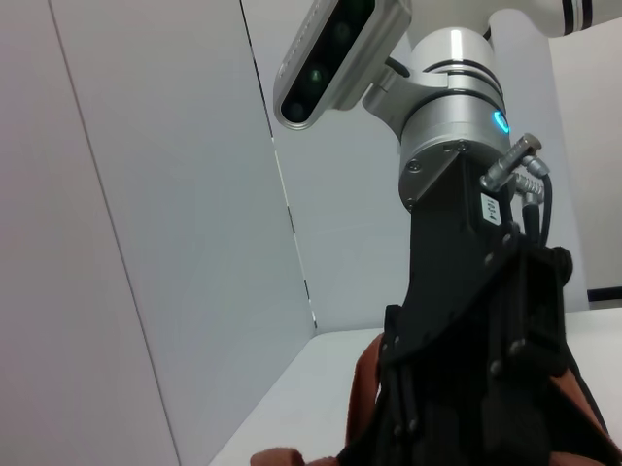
Q: ok so the surface at x=224, y=42 and the surface at x=134, y=280, which one is further away from the camera in this shot
A: surface at x=224, y=42
Q: ok so the surface at x=23, y=361 and the surface at x=183, y=412, which one is further away from the camera in this shot
A: surface at x=183, y=412
Q: ok so the surface at x=89, y=136 and the surface at x=572, y=290, which one is further away from the camera in this shot
A: surface at x=572, y=290
Q: So how far is the surface at x=183, y=412 from the surface at x=224, y=42, in millimeters?
A: 496
Q: How far back from the lens is the surface at x=607, y=412, in millimeters?
A: 557
Q: Checking: how far is the surface at x=572, y=290 from the surface at x=134, y=280, in millimeters?
A: 583
